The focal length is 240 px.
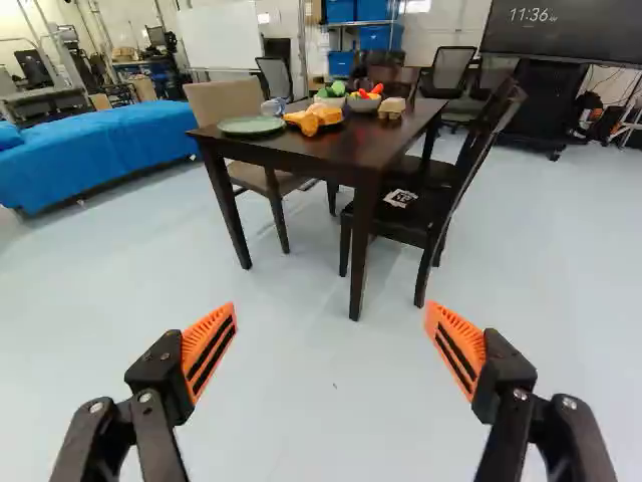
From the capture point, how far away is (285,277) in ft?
4.288

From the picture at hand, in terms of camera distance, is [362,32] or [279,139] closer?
[279,139]

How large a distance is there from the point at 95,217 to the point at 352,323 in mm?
2098

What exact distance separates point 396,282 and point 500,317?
0.481m

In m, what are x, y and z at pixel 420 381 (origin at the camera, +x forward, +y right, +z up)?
(0.903, 0.344, -0.493)

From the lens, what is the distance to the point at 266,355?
97.7 centimetres

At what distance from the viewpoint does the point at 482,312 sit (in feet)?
3.628

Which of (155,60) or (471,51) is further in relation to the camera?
(155,60)

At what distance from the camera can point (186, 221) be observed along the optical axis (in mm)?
1734

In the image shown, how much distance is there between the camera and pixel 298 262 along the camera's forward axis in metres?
1.400

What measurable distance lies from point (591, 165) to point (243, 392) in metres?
3.793

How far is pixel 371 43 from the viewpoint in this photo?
339.9 cm

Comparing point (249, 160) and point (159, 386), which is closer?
point (159, 386)

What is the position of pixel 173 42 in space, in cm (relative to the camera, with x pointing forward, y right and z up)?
(473.7, -314.8, 417.9)

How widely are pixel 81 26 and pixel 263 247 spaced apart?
750.1 centimetres

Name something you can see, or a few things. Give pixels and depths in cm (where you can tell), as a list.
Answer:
- plate [252,125]
- table [351,153]: 70.7 cm

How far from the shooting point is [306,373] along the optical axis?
92.8 centimetres

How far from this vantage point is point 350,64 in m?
3.527
